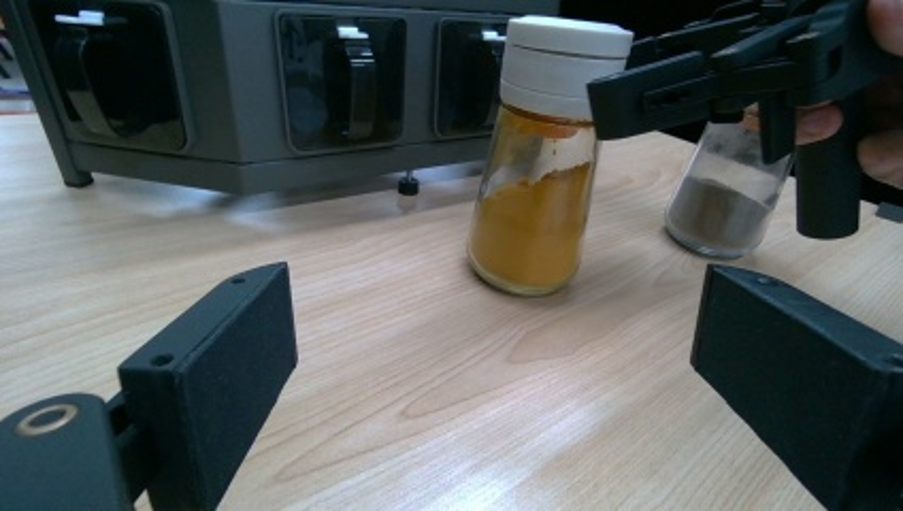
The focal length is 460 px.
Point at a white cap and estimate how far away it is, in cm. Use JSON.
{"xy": [563, 52], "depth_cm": 21.0}
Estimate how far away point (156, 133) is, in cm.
30.1
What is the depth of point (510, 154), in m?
0.25
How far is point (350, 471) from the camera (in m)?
0.17
